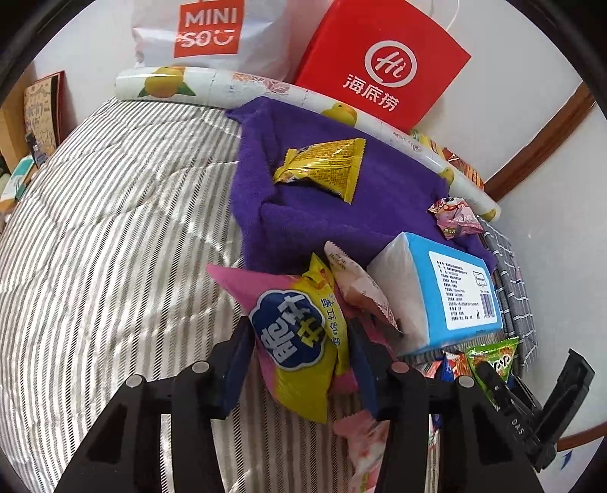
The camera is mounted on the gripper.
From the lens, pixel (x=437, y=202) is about 31.2 cm away.
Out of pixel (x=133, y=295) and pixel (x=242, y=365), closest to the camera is pixel (x=242, y=365).
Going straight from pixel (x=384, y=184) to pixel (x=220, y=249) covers 24.9 cm.
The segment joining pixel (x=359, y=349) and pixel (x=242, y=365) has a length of 5.0 cm.
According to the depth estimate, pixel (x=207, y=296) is 14.4 cm from the camera.
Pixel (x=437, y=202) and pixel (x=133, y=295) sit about 39.3 cm from each other.
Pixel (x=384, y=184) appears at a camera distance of 30.4 cm.
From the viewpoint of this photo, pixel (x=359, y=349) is 9.1 cm away.
